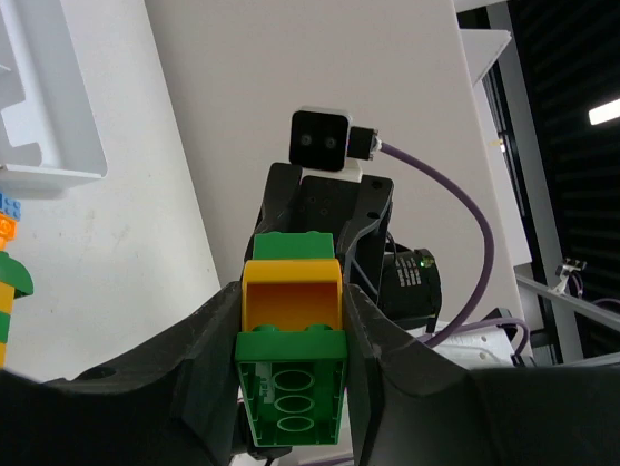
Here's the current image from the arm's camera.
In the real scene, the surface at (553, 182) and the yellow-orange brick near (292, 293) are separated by 13.3 feet, point to point.
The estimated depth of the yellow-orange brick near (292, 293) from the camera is 0.5 feet.
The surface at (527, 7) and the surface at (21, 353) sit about 13.5 feet from each other.
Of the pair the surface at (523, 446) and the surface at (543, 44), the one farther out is the surface at (543, 44).
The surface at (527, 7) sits 11.3 feet from the camera.
